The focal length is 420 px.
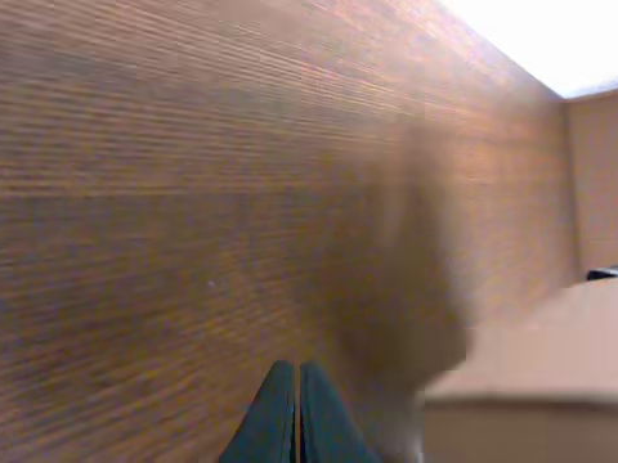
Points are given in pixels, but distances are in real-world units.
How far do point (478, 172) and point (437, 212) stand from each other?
0.102 metres

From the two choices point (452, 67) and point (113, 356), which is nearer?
point (113, 356)

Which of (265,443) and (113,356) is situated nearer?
(265,443)

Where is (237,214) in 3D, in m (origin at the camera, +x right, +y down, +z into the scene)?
(-0.028, -0.007, 0.164)

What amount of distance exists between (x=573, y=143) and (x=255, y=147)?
31.72 inches

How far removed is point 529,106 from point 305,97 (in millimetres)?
461

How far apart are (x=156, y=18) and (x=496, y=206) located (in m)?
0.362

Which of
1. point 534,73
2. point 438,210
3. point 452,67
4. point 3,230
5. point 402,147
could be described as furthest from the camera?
point 534,73

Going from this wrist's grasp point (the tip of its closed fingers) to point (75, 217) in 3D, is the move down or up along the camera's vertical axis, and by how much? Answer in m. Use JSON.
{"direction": "up", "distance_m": 0.038}

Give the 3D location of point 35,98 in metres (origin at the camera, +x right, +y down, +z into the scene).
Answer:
(-0.075, -0.037, 0.113)

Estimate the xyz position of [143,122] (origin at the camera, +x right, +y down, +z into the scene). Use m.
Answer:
(-0.055, -0.036, 0.137)

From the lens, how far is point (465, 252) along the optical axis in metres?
0.343

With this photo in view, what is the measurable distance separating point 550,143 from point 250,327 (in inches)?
24.72

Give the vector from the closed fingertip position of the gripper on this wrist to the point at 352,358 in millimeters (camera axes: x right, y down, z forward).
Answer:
(25, 31, 120)

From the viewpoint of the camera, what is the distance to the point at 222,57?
16.3 centimetres

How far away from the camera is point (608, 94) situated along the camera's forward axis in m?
0.739

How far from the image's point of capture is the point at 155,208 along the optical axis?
0.452 ft

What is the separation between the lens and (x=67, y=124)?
0.389 ft

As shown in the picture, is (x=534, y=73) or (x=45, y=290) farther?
(x=534, y=73)

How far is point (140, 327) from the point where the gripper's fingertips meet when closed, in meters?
0.062

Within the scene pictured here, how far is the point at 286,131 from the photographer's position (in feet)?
0.620

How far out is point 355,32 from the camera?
23.9cm

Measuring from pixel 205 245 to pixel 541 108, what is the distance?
608 millimetres

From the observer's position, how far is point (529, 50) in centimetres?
48.2

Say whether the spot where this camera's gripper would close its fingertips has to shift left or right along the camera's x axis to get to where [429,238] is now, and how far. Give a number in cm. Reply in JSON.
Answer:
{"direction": "right", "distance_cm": 8.6}

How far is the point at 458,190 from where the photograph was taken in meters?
0.342

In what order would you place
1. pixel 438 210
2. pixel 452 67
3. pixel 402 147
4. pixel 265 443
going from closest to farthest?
pixel 265 443, pixel 402 147, pixel 438 210, pixel 452 67
